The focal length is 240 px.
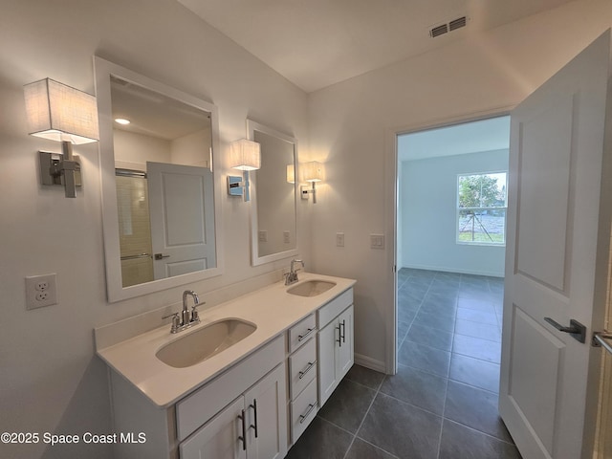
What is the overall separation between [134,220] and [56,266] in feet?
1.13

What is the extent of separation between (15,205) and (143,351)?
0.76 metres

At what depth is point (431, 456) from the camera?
4.70 ft

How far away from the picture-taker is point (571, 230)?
1.04m

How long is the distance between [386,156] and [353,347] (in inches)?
67.4

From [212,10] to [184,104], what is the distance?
0.61m

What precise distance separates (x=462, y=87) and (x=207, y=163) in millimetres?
1893

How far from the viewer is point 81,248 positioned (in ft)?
3.46

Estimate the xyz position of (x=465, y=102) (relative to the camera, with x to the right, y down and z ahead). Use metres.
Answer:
(1.16, -0.92, 1.75)

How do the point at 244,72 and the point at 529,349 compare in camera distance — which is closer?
the point at 529,349

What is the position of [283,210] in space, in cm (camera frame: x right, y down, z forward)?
(-21, -17, 221)

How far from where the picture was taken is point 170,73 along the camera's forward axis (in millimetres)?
1370

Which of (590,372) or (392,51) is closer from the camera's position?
(590,372)

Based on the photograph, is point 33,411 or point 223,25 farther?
point 223,25

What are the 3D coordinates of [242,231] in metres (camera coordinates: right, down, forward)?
(-0.47, 0.02, 1.80)

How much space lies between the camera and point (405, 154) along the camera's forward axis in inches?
207

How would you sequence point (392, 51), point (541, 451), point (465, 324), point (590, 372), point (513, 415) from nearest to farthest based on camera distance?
point (590, 372)
point (541, 451)
point (513, 415)
point (392, 51)
point (465, 324)

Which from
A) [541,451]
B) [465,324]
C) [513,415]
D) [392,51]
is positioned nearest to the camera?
[541,451]

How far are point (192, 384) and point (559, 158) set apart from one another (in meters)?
1.83

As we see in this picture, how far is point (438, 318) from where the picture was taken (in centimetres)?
322

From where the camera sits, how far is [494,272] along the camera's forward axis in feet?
16.9

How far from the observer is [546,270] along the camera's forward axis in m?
1.20

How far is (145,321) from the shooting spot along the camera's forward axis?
1.25m
